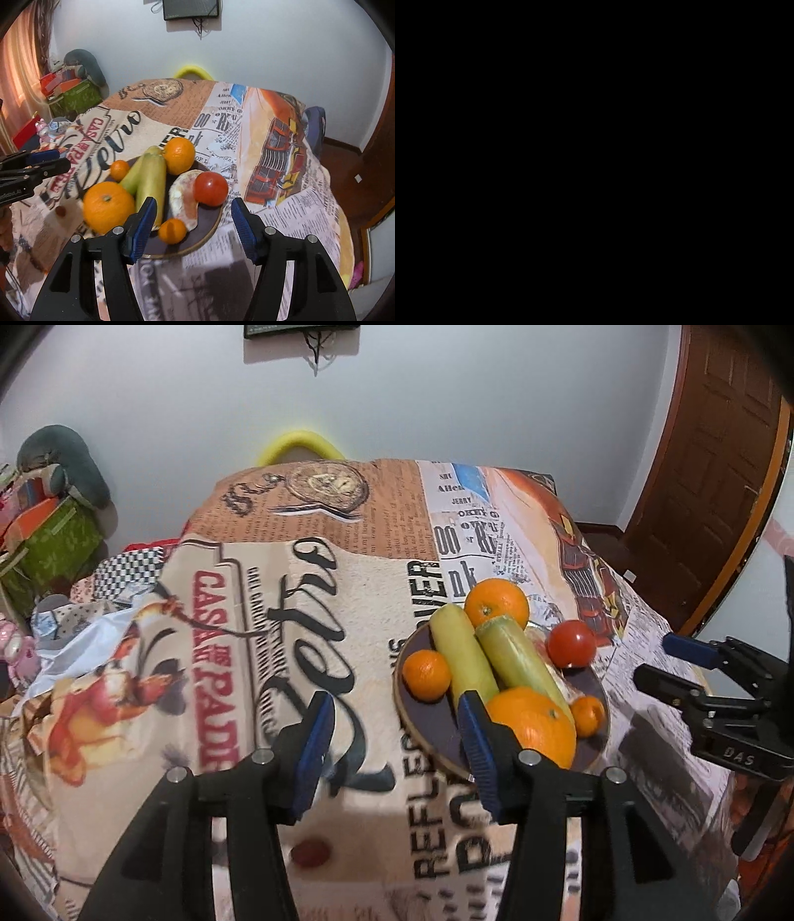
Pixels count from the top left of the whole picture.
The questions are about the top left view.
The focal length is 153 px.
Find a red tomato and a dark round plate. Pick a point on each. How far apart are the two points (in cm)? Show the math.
Red tomato: pixel (210, 189), depth ≈ 19.2 cm
Dark round plate: pixel (207, 222), depth ≈ 18.8 cm
Gap in the image plane ≈ 4.4 cm
Depth gap = 19.2 - 18.8 = 0.4 cm
Distance = sqrt(gap in the image plane^2 + depth gap^2) = sqrt(4.4^2 + 0.4^2) = 4.4 cm
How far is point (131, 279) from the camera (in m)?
0.139
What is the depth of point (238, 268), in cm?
15.2
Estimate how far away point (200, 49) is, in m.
0.915
